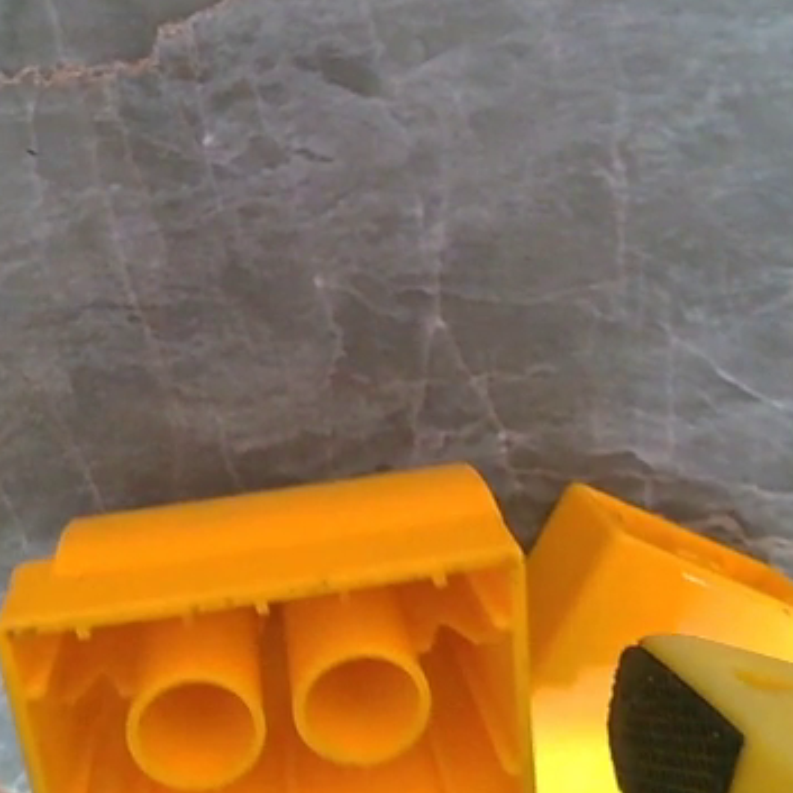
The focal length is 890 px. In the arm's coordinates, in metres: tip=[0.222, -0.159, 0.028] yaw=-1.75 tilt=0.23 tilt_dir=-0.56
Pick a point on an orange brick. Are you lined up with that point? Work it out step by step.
Orange brick: at (275, 663)
Spot straight below the gripper: (285, 677)
Error right in the image: about -0.001 m
Error up in the image: about 0.004 m
Image right, in the arm's axes = (cos(yaw), sin(yaw)) = (cos(-1.75), sin(-1.75)) = (-0.178, -0.984)
Image up, in the arm's axes = (-sin(yaw), cos(yaw)) = (0.984, -0.178)
Move = error right * image right + error up * image up = -0.001 * (-0.178, -0.984) + 0.004 * (0.984, -0.178) = (0.004, 0.000) m
Target = tip + move = (0.222, -0.159) + (0.004, 0.000) = (0.226, -0.159) m
Distance to move = sqrt(0.004^2 + 0.000^2) = 0.004 m
Lined up (within 0.02 m)? 0.004 < 0.02, so yes
